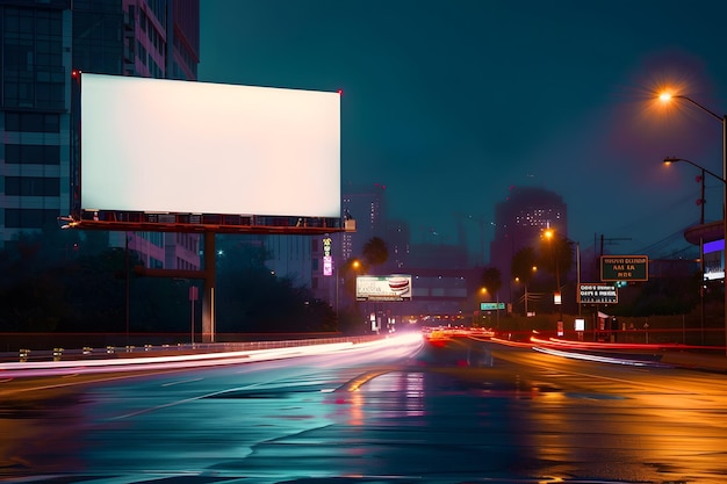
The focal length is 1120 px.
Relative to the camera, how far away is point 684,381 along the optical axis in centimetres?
3475

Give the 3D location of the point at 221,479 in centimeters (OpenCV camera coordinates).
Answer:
(-154, 257, 1214)

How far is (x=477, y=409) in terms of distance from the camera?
74.1 ft

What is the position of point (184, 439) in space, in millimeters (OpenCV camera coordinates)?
(-2664, 2931, 16672)

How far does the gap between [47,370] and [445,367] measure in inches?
608

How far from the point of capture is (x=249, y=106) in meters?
66.5

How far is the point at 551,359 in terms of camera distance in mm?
57000

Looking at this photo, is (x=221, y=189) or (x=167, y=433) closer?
(x=167, y=433)

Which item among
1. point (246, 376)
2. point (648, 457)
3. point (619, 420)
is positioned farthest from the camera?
point (246, 376)

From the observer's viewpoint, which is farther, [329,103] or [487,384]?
[329,103]

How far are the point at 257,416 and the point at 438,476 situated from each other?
8.93 m

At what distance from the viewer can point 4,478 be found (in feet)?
40.6

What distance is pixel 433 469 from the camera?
42.6 feet

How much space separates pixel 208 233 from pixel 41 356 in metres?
14.0

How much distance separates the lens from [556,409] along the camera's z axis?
22719 mm

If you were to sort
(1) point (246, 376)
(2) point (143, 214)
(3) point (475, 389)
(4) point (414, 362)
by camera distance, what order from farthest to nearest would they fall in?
(2) point (143, 214)
(4) point (414, 362)
(1) point (246, 376)
(3) point (475, 389)

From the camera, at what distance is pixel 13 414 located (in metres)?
21.7

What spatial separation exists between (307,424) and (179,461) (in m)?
5.36

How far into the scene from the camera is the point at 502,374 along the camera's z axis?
3881cm

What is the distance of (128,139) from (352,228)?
15.2 meters

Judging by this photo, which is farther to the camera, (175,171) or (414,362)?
(175,171)

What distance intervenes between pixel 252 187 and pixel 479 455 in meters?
52.9

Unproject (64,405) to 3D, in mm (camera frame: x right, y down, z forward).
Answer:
(-6454, 3534, 24234)
